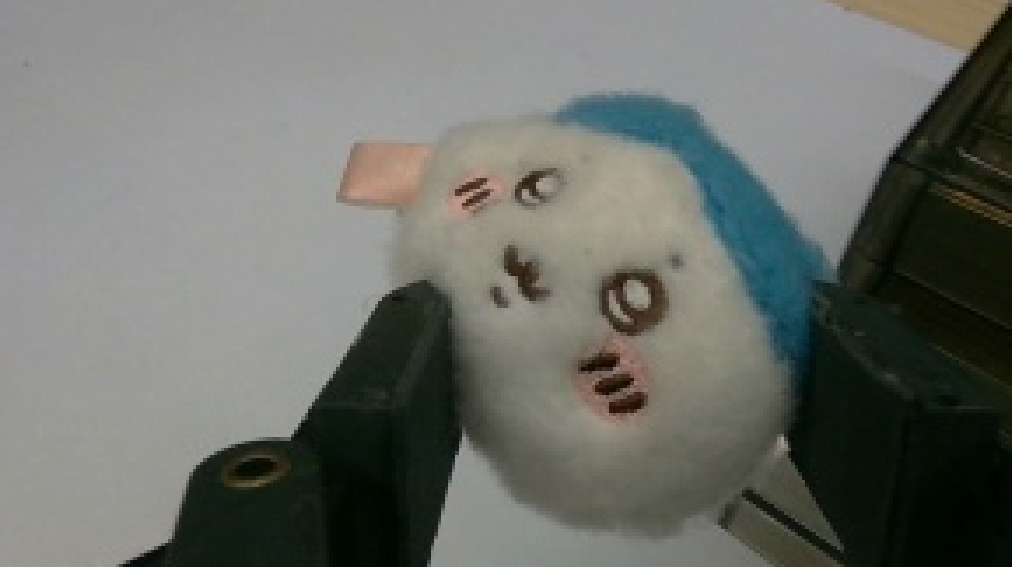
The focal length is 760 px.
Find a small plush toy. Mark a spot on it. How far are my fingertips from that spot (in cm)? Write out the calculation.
Where the fingertips would meet: pixel (619, 334), depth ≈ 11.2 cm
Small plush toy: pixel (618, 260), depth ≈ 7.4 cm
Forward = object depth - fingertip depth = 7.4 - 11.2 = -3.8 cm
Right of the fingertips ≈ -0.3 cm
Down from the fingertips ≈ -0.9 cm
Straight-line distance = √(forward² + right² + down²) = √((-3.8)² + (-0.3)² + (-0.9)²) = 3.9 cm
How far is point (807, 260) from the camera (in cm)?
8.3
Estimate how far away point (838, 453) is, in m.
0.077
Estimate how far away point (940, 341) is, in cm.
18.2
